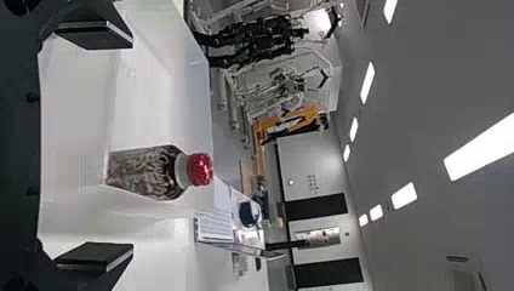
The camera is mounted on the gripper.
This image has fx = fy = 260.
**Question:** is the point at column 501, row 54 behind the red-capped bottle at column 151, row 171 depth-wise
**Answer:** Yep.

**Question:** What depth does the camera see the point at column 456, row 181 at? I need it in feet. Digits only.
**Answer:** 9.9

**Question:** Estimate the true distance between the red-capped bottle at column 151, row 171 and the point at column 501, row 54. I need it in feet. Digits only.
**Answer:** 9.9

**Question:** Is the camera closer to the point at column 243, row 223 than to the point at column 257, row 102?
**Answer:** Yep.

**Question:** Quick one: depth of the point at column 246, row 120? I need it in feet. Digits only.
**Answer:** 18.2

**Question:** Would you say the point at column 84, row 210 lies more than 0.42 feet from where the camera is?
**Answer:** Yep.

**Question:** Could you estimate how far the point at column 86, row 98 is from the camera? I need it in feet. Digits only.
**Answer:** 0.8

